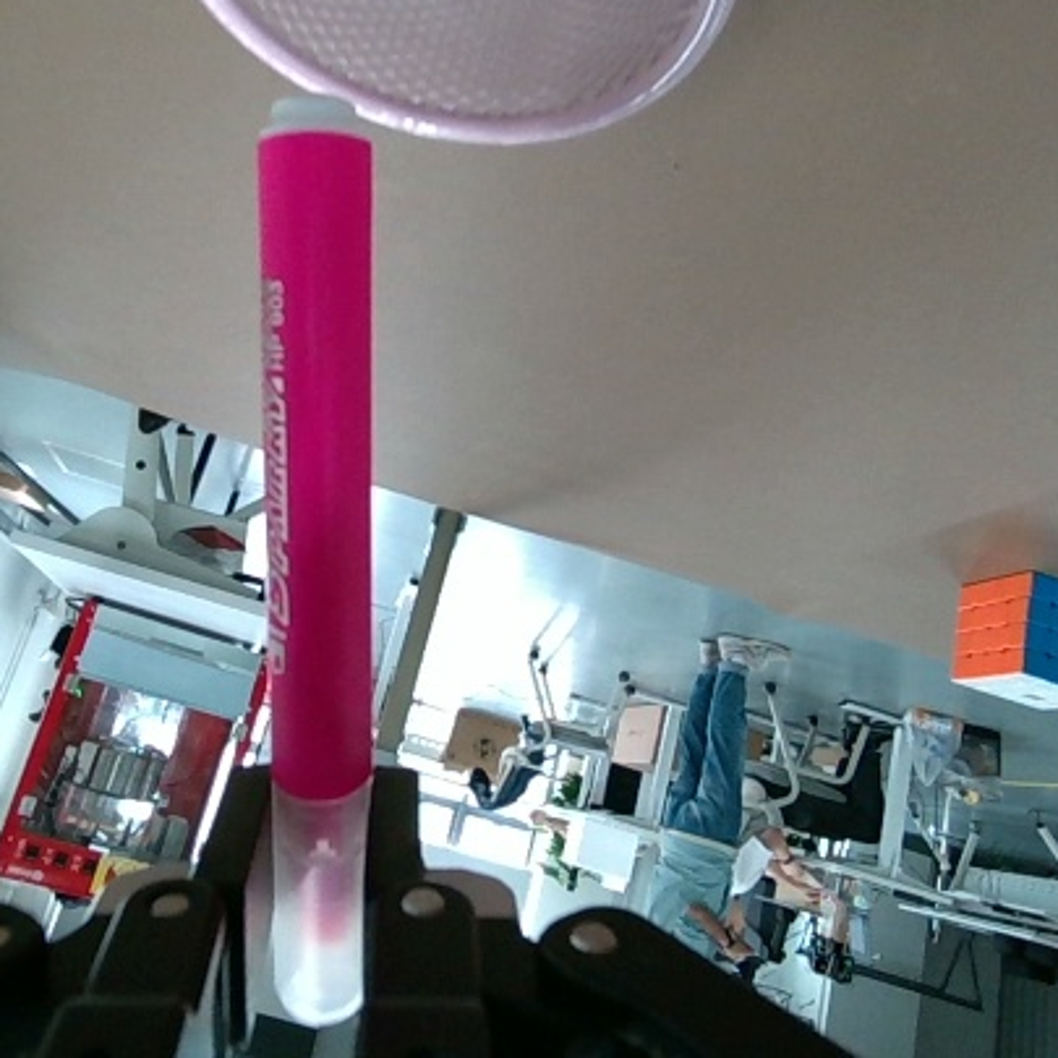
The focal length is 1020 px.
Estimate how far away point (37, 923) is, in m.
0.113
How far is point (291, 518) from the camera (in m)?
0.144
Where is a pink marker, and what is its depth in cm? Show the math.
Location: (314, 155)
Endpoints: (269, 563), (368, 562)
Size in pixels = sqrt((368 - 269)^2 + (563 - 562)^2) = 99 px
Actual size ≈ 1.4 cm
Distance from the camera = focal length * actual size / size in pixels = 1020 * 1.4 / 99 = 14.4 cm
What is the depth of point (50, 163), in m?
0.430
